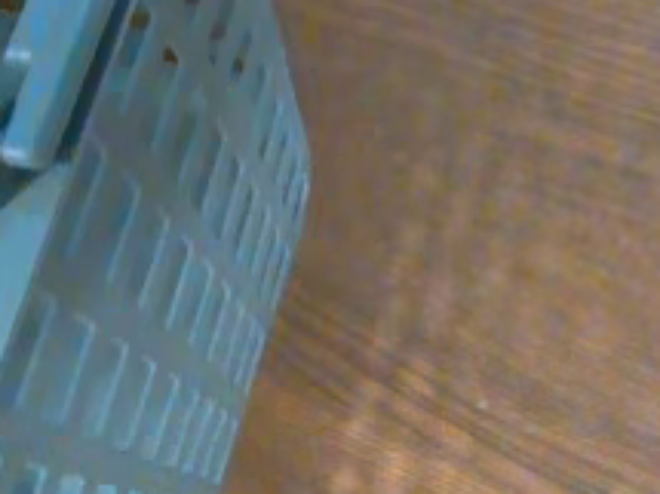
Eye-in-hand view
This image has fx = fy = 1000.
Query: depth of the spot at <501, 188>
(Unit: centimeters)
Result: about 45.2 cm
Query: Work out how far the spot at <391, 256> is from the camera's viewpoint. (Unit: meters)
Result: about 0.452 m
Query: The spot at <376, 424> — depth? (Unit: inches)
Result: about 16.8 in
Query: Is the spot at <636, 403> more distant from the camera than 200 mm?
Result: yep
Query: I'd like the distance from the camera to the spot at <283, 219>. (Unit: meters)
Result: about 0.410 m
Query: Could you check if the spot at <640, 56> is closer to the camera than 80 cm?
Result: yep
